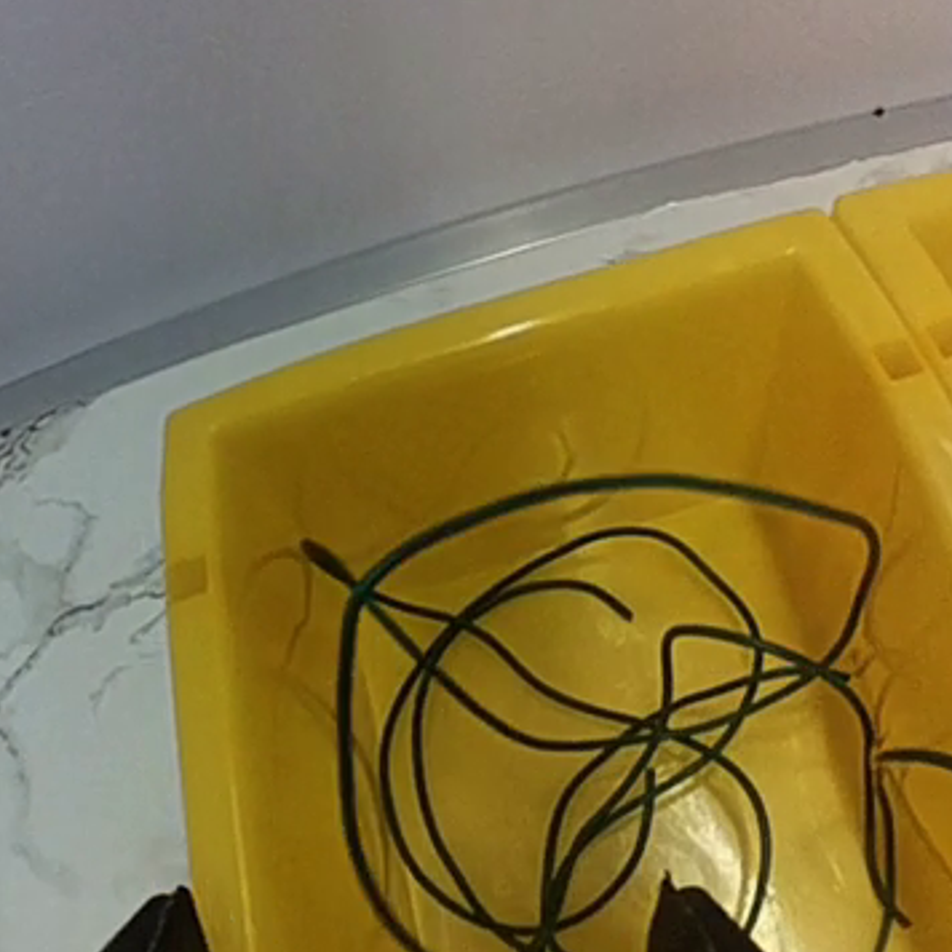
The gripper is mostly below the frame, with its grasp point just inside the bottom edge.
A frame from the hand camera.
Input: Guess how far the yellow tray near 750,357 is from the lens.
Output: The camera is 151 mm from the yellow tray near 750,357.
Input: sideways and vertical correction to aim the gripper at the yellow tray near 750,357?
Output: I'd say 57 mm right and 42 mm up.
